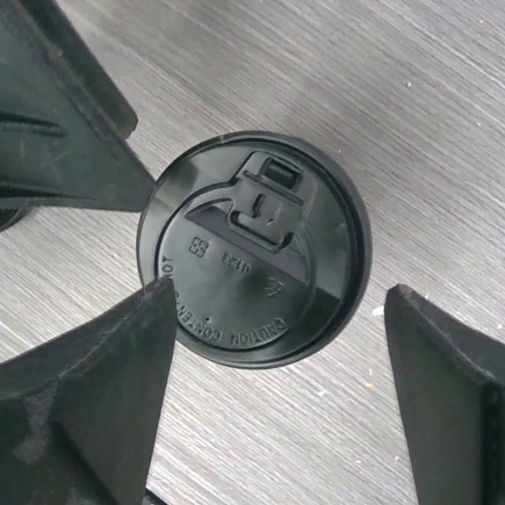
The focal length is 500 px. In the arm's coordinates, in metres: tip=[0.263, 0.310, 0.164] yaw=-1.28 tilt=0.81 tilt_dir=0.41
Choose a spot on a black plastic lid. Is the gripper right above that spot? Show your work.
Black plastic lid: at (253, 223)
Going straight down, the gripper lands at: (291, 278)
Offset right in the image ~ -0.014 m
Offset up in the image ~ 0.020 m
Image right, in the arm's axes = (cos(yaw), sin(yaw)) = (cos(-1.28), sin(-1.28)) = (0.287, -0.958)
Image up, in the arm's axes = (-sin(yaw), cos(yaw)) = (0.958, 0.287)
Move = offset right * image right + offset up * image up = -0.014 * (0.287, -0.958) + 0.020 * (0.958, 0.287) = (0.015, 0.019) m
Goal = tip + move = (0.263, 0.310) + (0.015, 0.019) = (0.278, 0.329) m
Length of the move = sqrt(0.015**2 + 0.019**2) = 0.024 m
Lined up (within 0.02 m)? 0.024 >= 0.02, so no
